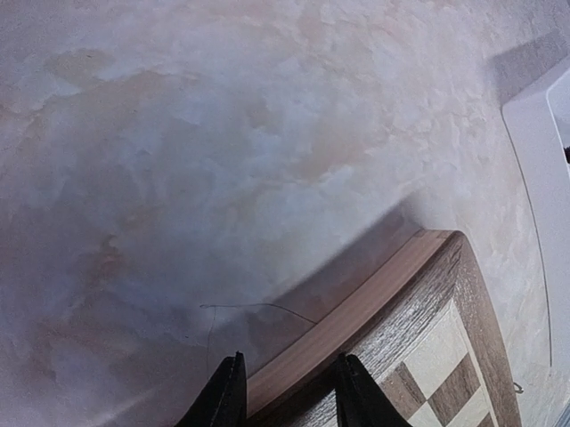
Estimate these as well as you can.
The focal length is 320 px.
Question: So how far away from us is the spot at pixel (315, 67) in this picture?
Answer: 12.1 centimetres

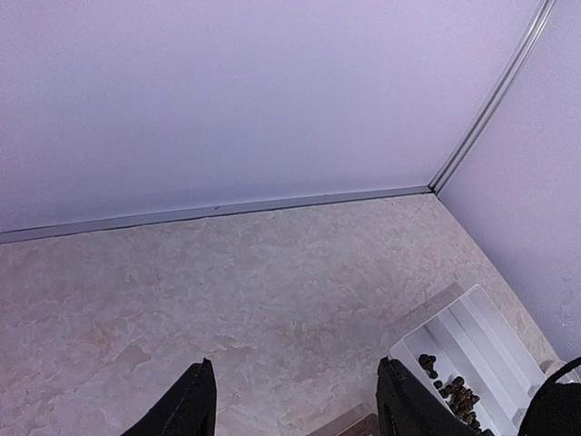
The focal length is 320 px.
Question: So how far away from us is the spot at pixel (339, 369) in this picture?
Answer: 38.2 centimetres

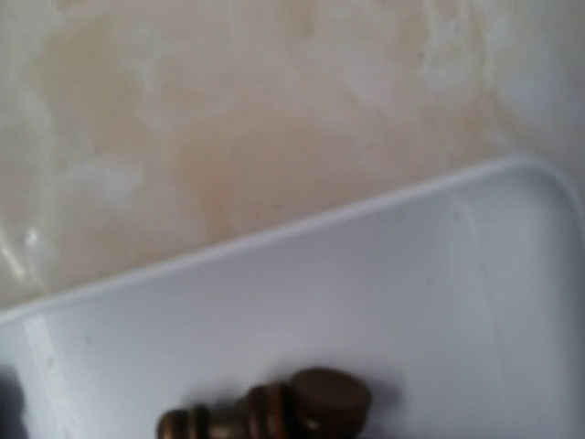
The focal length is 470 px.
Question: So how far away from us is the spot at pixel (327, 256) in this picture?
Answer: 9.2 centimetres

